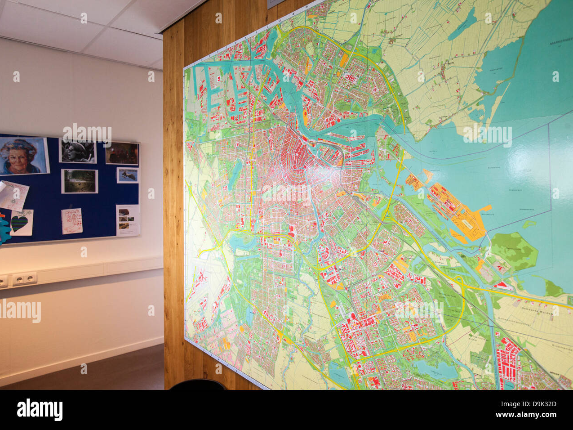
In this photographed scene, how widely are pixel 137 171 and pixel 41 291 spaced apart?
58.4 inches

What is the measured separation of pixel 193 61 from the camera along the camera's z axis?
228 centimetres

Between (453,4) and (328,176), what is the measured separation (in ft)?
2.35

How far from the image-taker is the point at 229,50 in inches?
75.7

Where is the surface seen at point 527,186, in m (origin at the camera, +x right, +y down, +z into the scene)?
(0.68, -0.08, 0.93)

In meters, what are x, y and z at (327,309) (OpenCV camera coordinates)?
(0.18, 0.41, 1.43)

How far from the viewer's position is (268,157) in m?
1.69

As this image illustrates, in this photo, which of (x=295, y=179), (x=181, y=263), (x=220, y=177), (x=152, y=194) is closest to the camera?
(x=295, y=179)

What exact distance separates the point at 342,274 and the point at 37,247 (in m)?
3.10

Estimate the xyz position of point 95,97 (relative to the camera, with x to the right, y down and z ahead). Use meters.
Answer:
(-1.96, -1.20, 3.38)

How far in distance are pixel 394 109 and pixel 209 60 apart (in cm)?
140

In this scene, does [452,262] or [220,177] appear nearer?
[452,262]

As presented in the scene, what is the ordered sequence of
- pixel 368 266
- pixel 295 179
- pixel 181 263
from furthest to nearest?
pixel 181 263
pixel 295 179
pixel 368 266

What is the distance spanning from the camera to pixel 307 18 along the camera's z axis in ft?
4.84

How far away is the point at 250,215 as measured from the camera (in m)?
1.81

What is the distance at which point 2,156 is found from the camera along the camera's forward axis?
9.45ft

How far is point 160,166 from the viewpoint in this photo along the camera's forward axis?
152 inches

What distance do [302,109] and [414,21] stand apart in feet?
1.82

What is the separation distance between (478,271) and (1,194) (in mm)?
3639

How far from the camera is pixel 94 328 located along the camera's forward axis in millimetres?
3417

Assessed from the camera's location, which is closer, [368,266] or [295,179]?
[368,266]

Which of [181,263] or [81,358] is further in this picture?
[81,358]

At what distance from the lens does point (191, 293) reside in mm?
2305
